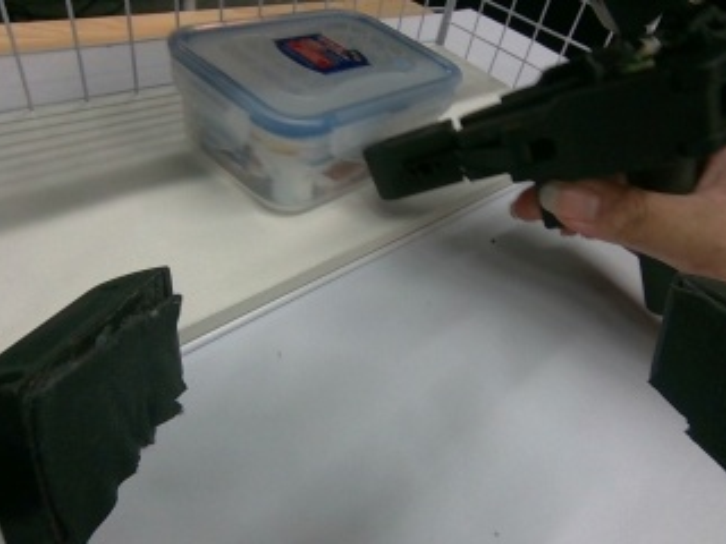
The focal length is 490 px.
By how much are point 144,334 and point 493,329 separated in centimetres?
16.9

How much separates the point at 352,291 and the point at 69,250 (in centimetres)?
11.2

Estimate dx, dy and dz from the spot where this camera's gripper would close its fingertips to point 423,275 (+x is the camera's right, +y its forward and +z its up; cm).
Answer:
(1.8, 12.2, 0.6)

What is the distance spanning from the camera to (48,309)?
0.542 ft

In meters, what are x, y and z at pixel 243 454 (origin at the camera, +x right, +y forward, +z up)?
(-0.038, 0.159, -0.059)

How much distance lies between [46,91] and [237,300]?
162mm

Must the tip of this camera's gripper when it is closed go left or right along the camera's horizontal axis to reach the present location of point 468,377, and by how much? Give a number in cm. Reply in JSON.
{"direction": "right", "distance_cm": 3.1}

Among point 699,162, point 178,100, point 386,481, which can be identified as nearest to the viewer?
point 386,481

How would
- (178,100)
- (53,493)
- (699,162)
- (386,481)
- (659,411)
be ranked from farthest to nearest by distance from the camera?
(178,100)
(659,411)
(699,162)
(386,481)
(53,493)

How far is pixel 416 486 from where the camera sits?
0.162 meters

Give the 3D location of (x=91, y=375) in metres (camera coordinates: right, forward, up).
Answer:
(-0.036, 0.066, -0.014)

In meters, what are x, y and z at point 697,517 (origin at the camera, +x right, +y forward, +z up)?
(0.120, 0.174, -0.088)

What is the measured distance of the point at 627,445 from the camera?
190 millimetres

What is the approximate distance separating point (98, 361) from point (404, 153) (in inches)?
6.24

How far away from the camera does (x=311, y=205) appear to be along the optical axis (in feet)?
0.751

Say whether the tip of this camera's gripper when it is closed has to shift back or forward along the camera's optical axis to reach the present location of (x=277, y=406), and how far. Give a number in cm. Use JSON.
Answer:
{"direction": "forward", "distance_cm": 6.0}

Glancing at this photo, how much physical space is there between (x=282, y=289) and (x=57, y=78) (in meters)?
0.170

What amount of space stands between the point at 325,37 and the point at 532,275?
0.158m

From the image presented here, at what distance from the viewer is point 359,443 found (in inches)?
6.66

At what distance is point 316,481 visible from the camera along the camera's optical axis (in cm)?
15.7

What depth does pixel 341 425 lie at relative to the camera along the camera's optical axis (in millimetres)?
173

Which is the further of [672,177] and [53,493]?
[672,177]

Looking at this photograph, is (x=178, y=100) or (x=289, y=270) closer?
(x=289, y=270)

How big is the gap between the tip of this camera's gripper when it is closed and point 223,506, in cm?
8.8

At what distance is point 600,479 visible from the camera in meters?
0.177

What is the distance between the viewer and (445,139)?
7.71 inches

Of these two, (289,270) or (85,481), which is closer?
(85,481)
